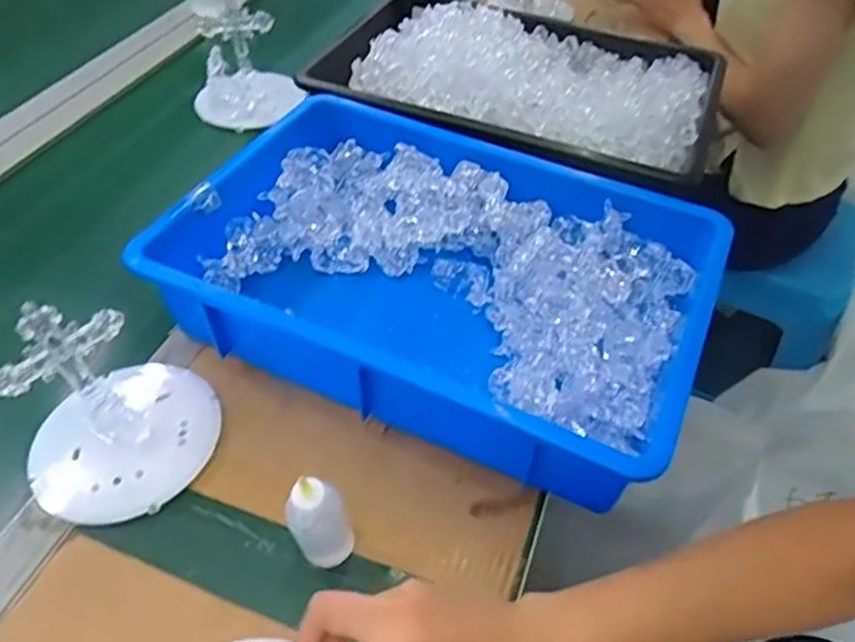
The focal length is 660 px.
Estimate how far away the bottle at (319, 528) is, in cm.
40.2
